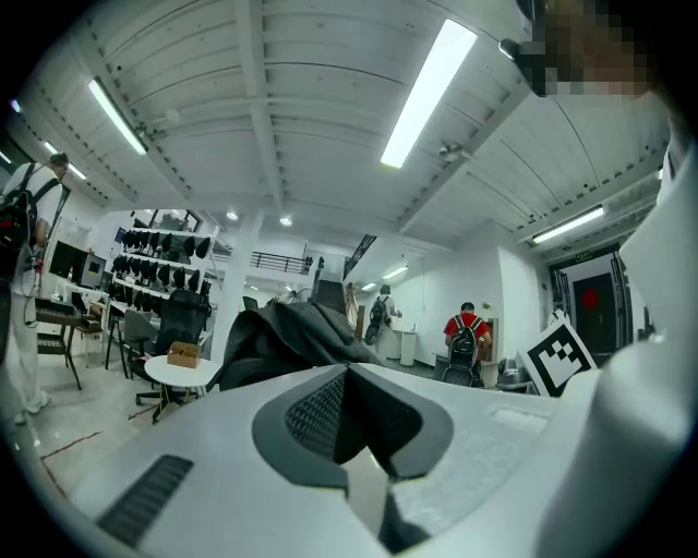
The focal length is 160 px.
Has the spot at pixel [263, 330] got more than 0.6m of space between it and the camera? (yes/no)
No.
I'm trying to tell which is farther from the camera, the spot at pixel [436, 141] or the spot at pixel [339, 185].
That's the spot at pixel [339, 185].
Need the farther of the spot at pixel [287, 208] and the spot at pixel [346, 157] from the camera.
The spot at pixel [287, 208] is farther.
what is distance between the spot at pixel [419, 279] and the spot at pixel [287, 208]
About 3.38m.
